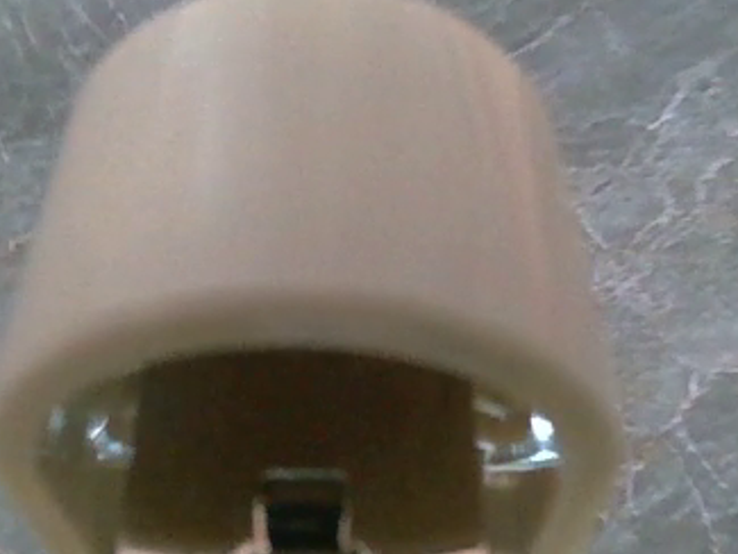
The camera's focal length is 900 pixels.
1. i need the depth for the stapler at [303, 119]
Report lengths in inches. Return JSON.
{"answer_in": 2.0}
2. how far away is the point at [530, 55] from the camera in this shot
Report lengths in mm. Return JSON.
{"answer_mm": 146}
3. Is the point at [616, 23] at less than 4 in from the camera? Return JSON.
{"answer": false}
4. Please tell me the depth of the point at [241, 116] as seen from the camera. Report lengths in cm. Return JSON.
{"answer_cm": 5.0}
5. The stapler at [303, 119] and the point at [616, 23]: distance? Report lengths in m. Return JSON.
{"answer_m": 0.111}
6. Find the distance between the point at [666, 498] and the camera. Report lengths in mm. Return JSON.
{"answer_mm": 135}
